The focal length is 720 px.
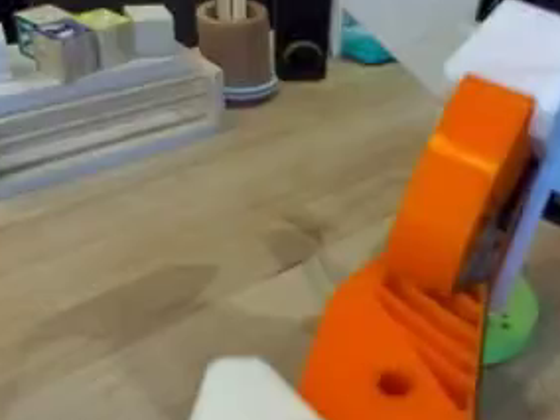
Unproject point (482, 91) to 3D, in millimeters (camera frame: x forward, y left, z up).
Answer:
(166, -47, 28)

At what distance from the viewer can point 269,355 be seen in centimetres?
38.5

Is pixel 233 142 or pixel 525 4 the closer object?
pixel 525 4

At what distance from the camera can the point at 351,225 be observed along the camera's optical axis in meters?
0.490

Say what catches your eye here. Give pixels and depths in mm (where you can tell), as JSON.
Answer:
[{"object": "holder", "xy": [235, 54], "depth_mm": 608}, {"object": "orange wedge", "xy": [407, 369]}]

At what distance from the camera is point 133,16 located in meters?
0.560

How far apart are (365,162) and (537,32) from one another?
1.192 feet

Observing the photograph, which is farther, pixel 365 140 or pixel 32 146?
pixel 365 140

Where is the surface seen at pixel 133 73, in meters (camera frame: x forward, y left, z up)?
(0.549, 0.103, 0.097)

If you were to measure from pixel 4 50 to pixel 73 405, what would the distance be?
26.1 centimetres

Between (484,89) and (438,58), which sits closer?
(484,89)

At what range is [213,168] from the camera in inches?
21.44

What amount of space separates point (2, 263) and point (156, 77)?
18.5 centimetres

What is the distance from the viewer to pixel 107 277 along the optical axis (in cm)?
43.8

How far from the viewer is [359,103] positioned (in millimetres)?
649

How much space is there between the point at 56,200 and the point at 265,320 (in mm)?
178

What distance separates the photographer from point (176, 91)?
1.850ft

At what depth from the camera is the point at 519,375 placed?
0.377 metres
